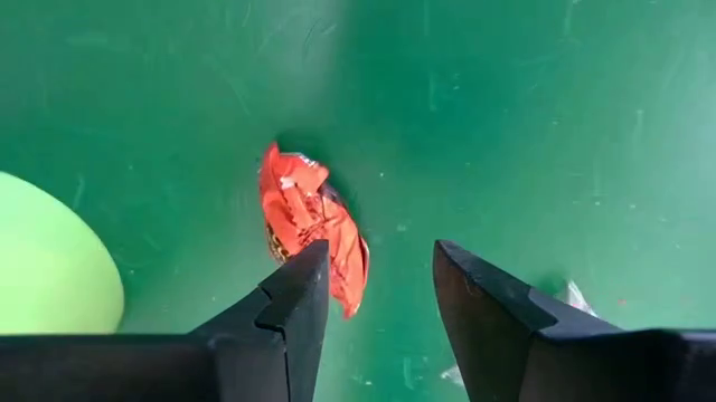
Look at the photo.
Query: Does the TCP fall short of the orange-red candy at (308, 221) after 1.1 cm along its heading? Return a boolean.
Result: true
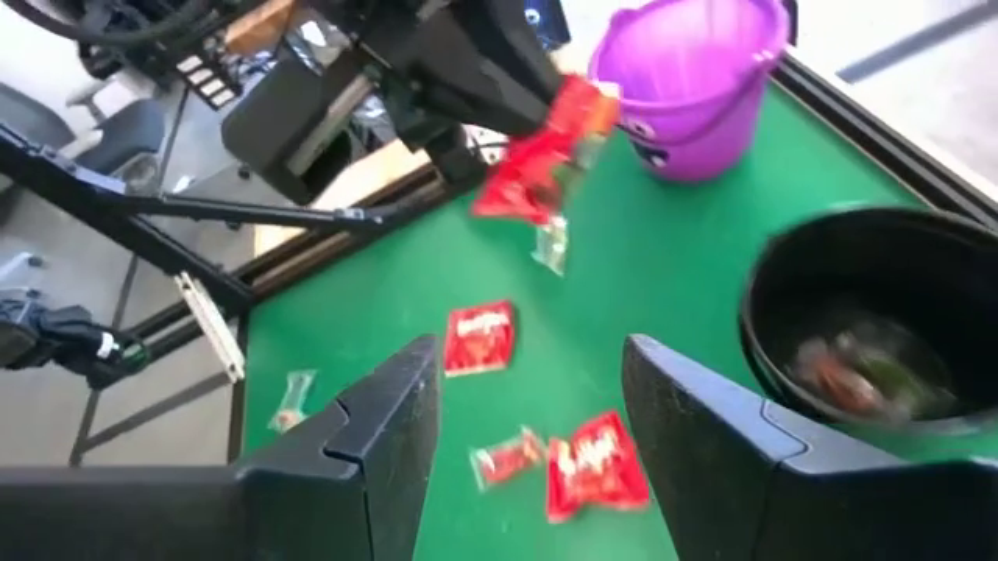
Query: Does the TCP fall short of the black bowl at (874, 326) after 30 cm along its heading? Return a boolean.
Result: false
